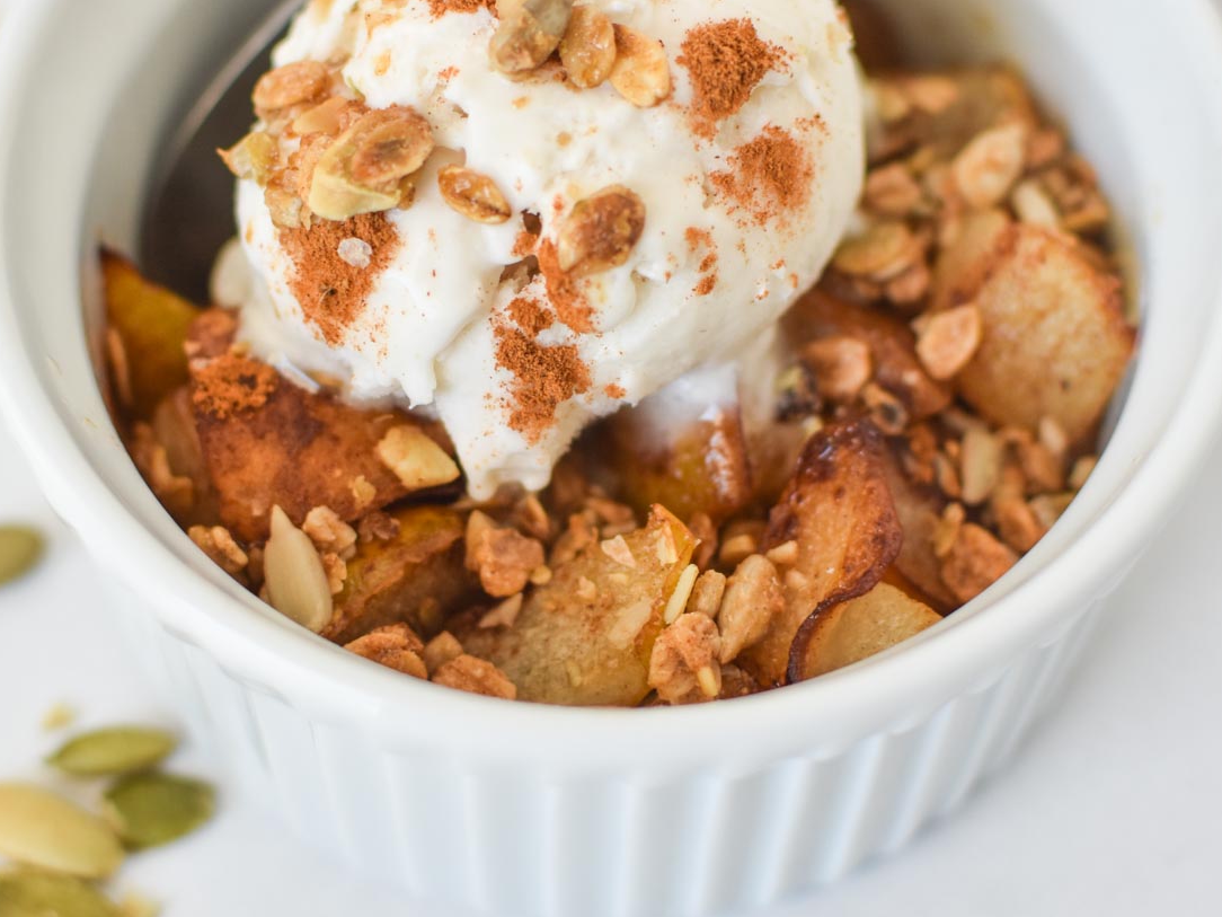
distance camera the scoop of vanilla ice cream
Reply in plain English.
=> The camera is separated from the scoop of vanilla ice cream by 201 mm.
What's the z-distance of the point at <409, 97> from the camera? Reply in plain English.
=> The camera is separated from the point at <409, 97> by 204 mm.
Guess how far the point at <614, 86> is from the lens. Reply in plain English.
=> The range from the camera to the point at <614, 86> is 202 mm.
